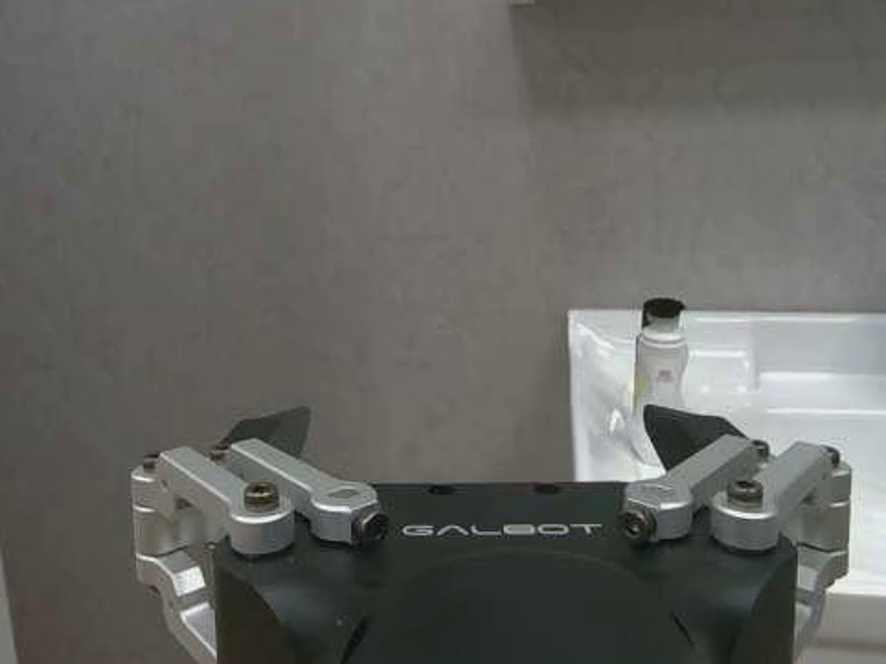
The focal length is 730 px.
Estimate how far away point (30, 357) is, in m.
0.984
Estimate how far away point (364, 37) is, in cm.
85.2
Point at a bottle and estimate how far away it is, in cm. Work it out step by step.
Pixel: (660, 354)
Edge pixels: (635, 380), (681, 384)
Apparent size = sqrt((681 - 635)^2 + (384 - 380)^2) = 46 px
Actual size: about 3.8 cm
Depth = focal length * actual size / apparent size = 730 * 3.8 / 46 = 60.3 cm
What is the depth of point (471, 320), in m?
0.905
